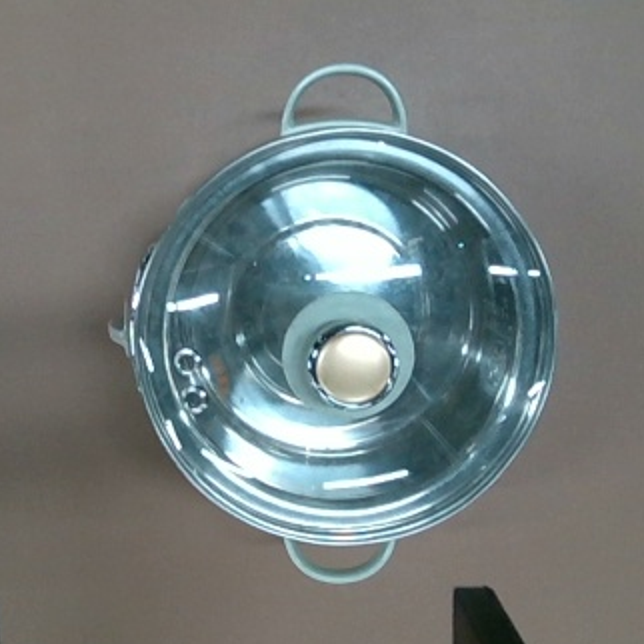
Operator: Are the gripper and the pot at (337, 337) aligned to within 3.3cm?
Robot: No
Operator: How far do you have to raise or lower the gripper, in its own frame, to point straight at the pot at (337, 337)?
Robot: 2.5cm up
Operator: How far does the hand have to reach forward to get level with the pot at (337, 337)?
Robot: 23.2cm
